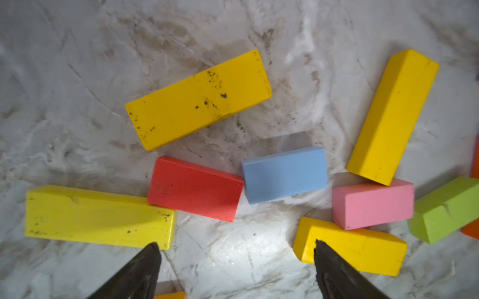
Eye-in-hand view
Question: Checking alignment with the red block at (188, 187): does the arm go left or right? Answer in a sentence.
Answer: The red block at (188, 187) lies to the gripper's left.

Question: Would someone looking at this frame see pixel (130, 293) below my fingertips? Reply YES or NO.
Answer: YES.

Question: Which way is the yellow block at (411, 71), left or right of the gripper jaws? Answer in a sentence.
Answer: The lateral correction needed for the yellow block at (411, 71) is to the right.

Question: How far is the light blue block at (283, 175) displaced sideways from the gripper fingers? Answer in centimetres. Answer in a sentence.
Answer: The TCP must translate sideways to align with the light blue block at (283, 175), by 3.4 centimetres right.

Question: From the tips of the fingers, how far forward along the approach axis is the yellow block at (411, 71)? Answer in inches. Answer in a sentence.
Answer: In the gripper's forward direction, the gap from the tips to the yellow block at (411, 71) measures 3.0 inches.

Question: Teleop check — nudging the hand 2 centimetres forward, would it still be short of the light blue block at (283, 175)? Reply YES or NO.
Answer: YES

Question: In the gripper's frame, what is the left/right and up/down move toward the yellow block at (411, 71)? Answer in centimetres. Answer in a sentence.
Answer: To line the gripper up with the yellow block at (411, 71) in its own frame, it should move 13.0 centimetres right and 8.4 centimetres up.

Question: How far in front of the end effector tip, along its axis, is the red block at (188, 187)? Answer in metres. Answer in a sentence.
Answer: The forward offset of the red block at (188, 187) from the gripper's fingertips along the approach axis is 0.032 metres.

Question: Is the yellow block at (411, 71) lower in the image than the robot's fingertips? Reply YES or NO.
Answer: NO.

